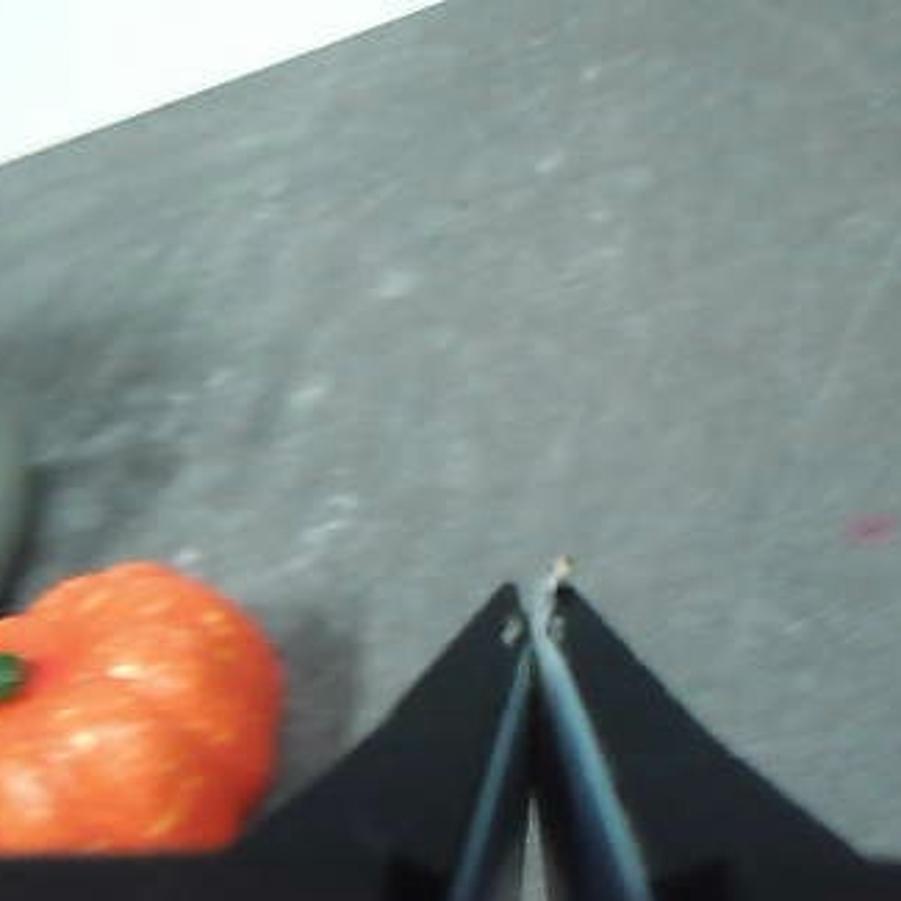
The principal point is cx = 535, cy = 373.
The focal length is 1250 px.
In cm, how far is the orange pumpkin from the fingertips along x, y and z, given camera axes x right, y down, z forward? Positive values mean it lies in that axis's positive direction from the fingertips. (-9.0, 4.7, 12.7)
